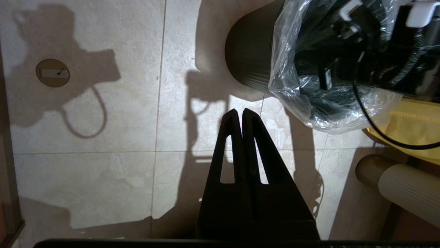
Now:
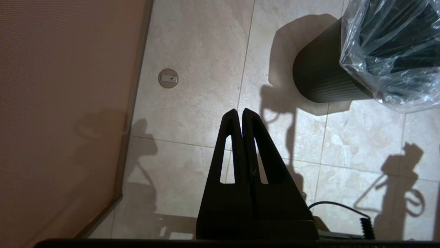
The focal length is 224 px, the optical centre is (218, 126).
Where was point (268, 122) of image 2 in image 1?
[196, 115]
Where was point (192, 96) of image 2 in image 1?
[95, 94]
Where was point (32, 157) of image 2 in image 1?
out of view
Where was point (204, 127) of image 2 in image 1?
[118, 131]
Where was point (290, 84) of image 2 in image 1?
[222, 68]
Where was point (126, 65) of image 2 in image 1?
out of view
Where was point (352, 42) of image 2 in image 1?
[284, 65]
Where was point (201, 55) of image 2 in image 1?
[99, 36]
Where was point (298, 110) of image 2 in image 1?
[231, 97]
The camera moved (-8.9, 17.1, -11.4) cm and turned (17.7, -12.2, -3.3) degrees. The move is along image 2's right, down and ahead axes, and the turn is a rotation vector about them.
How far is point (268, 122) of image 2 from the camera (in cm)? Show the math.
Same point in image 1: (196, 115)
Lens distortion: small
Corrected for the turn = (196, 115) rotated by (-17.7, 12.2, 3.3) degrees = (243, 186)
Disparity in y = 186 - 122 = 64 px
Pixels from centre = 186 - 126 = 60 px
Depth = (focal length * move down - pixels from centre * move ahead) / disparity = (224 * 17.1 - 60 * (-11.4)) / 64 = (3830.4 - (-684)) / 64 = 4514.4 / 64 = 70.5 cm
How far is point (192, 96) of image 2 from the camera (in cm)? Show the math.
Same point in image 1: (95, 94)
Lens distortion: small
Corrected for the turn = (95, 94) rotated by (-17.7, 12.2, 3.3) degrees = (151, 159)
Disparity in y = 159 - 96 = 63 px
Pixels from centre = 159 - 126 = 33 px
Depth = (focal length * move down - pixels from centre * move ahead) / disparity = (224 * 17.1 - 33 * (-11.4)) / 63 = (3830.4 - (-376.2)) / 63 = 4206.6 / 63 = 66.8 cm
